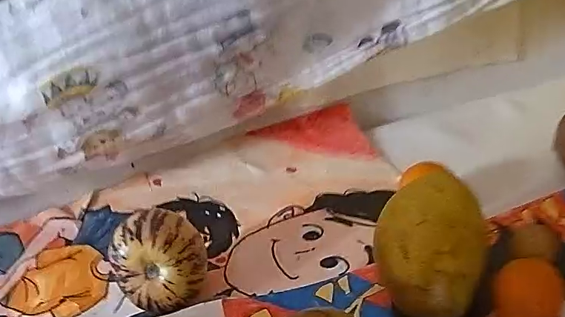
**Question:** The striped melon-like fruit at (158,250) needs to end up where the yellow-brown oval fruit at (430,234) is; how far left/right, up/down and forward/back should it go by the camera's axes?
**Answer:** Right by 0.123 m, up by 0.009 m and back by 0.026 m

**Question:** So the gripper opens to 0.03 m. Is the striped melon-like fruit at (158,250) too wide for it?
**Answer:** Yes

